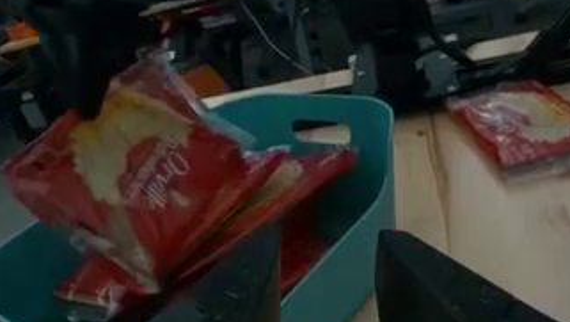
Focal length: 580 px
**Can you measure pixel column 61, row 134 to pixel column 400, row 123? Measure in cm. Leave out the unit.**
40.5

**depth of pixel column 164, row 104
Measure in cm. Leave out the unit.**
36.4

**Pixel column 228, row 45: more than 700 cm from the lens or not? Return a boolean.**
False

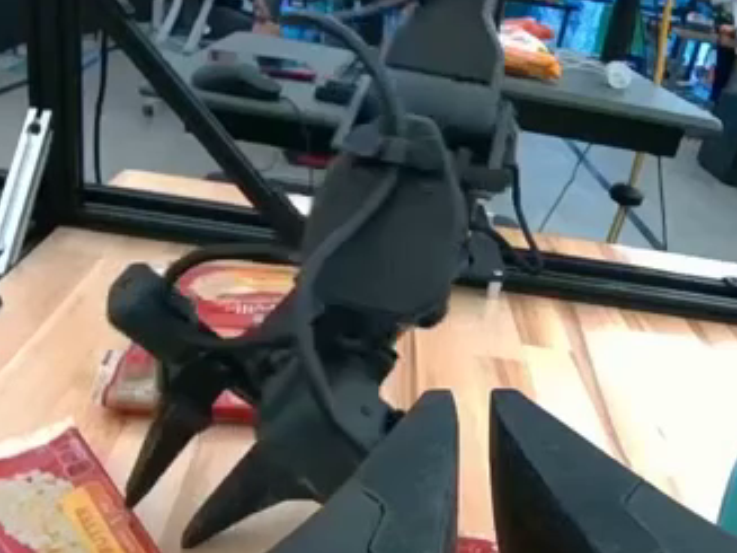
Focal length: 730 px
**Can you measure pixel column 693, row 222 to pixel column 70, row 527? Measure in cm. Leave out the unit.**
391.6

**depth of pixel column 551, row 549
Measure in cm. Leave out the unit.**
7.5

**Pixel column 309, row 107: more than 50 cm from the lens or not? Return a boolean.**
True

